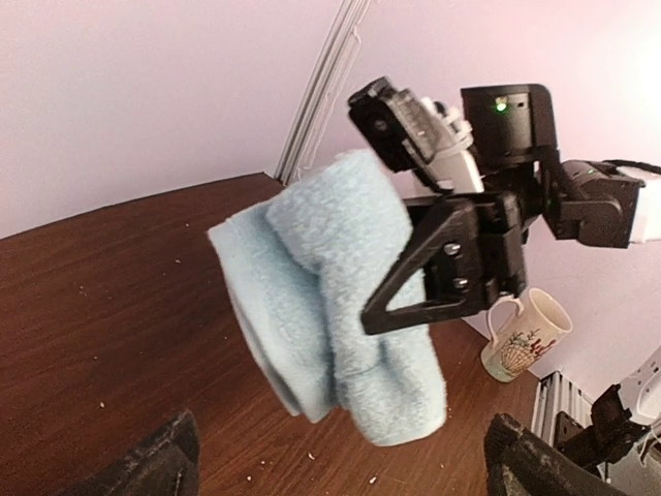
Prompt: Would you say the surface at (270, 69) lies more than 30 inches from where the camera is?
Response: no

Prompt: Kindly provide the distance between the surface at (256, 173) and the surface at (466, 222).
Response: about 24.0 inches

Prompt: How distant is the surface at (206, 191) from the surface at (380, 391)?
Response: about 21.1 inches

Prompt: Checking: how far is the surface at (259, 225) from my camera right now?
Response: about 6.4 inches

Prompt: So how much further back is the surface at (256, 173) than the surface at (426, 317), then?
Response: about 21.1 inches

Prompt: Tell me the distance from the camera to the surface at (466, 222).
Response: about 7.0 inches

